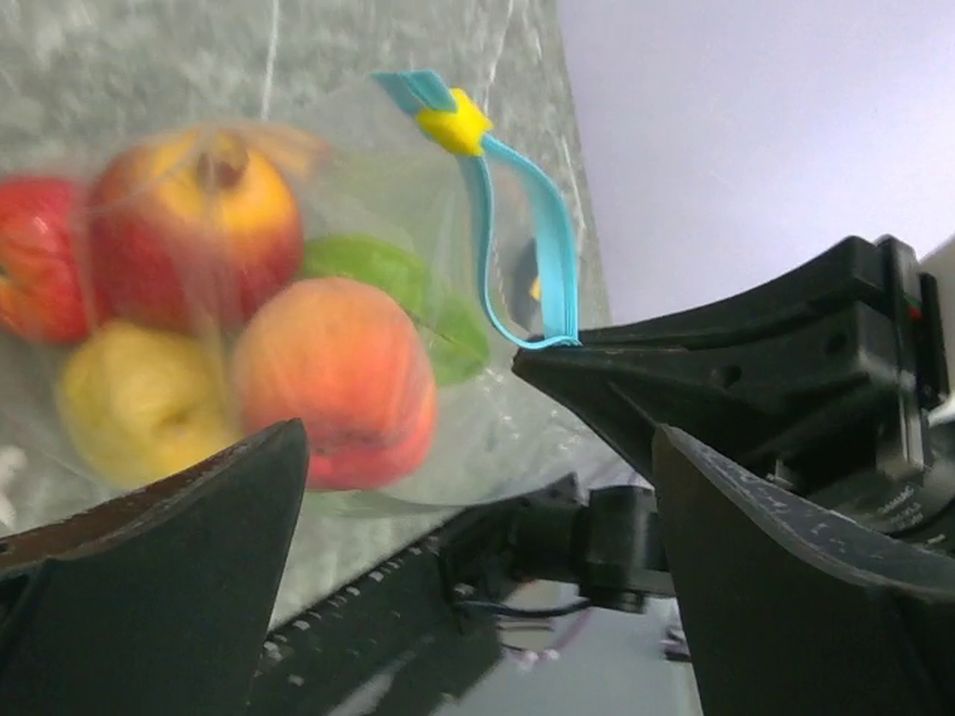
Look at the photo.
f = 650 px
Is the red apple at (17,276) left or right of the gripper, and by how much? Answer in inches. 7.0 inches left.
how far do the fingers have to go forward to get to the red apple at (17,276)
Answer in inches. 3.7 inches.
